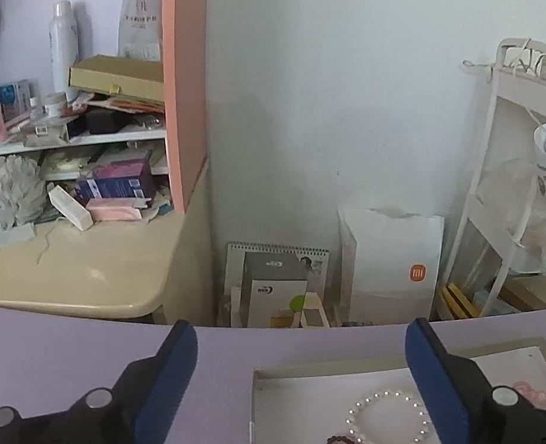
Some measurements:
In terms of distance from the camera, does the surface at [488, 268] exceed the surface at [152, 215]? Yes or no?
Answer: yes
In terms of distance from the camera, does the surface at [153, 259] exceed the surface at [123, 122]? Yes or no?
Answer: no
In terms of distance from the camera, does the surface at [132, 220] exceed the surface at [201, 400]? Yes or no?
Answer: yes
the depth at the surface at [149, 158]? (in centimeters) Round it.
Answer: 54
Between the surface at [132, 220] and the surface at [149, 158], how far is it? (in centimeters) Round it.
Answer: 10
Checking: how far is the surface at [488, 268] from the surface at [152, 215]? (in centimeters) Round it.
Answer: 77
